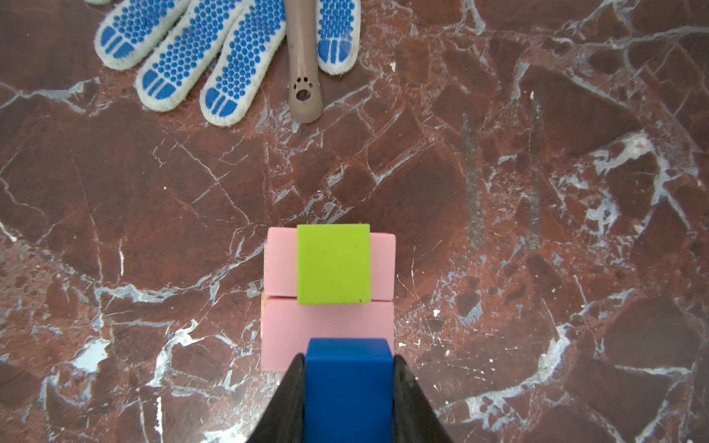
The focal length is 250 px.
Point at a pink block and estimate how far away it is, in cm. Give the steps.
Location: (294, 323)
Opposite edges: (261, 334), (393, 336)
Size in pixels = sqrt((393 - 261)**2 + (336 - 334)**2) = 132 px
Physical size ~ 6.0 cm
Distance = focal length * physical size / size in pixels = 250 * 6.0 / 132 = 11.4 cm
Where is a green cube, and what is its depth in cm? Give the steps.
Location: (333, 246)
Opposite edges: (297, 265), (370, 263)
Size in pixels = sqrt((370 - 297)**2 + (265 - 263)**2) = 73 px
Physical size ~ 3.0 cm
Distance = focal length * physical size / size in pixels = 250 * 3.0 / 73 = 10.3 cm
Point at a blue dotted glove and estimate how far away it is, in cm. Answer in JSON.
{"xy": [240, 28], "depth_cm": 15.7}
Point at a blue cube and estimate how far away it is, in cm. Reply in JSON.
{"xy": [348, 365], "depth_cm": 8.4}
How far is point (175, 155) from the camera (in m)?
0.16
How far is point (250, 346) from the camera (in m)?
0.15
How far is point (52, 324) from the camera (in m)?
0.15
